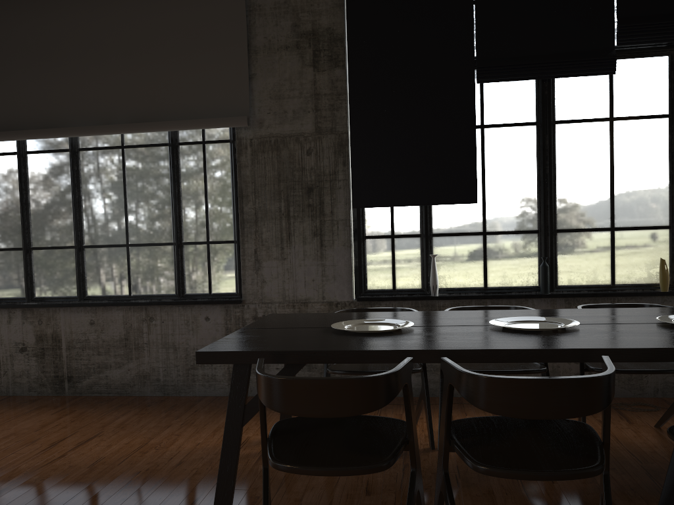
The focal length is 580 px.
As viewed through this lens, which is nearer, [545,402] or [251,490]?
[545,402]

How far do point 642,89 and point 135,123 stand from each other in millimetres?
4907

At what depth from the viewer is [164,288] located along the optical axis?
6.18m

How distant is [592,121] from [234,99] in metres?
3.46

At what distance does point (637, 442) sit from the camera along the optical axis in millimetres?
4317

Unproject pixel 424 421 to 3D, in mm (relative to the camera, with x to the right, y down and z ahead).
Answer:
(753, 1285, 4998)

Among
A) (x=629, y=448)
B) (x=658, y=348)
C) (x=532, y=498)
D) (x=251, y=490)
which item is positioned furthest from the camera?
(x=629, y=448)

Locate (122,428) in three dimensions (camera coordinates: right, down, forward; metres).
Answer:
(-1.87, 1.37, 5.07)

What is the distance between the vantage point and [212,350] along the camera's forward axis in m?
3.11

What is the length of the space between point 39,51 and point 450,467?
225 inches

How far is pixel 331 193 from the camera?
5789 mm

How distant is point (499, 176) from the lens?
18.6ft

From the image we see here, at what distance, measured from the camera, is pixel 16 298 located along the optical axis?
252 inches

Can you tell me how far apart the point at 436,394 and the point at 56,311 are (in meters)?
4.08

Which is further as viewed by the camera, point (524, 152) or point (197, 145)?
point (197, 145)

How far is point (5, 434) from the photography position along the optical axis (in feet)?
16.4

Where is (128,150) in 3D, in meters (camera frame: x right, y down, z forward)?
(-2.20, -1.27, 6.15)

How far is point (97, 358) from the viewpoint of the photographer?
20.4 ft

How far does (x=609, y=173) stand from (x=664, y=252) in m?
0.91

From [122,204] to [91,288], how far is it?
97cm

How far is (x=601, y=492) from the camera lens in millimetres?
2792

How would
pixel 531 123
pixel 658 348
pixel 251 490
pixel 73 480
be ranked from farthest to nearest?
pixel 531 123, pixel 73 480, pixel 251 490, pixel 658 348

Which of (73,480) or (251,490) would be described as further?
(73,480)
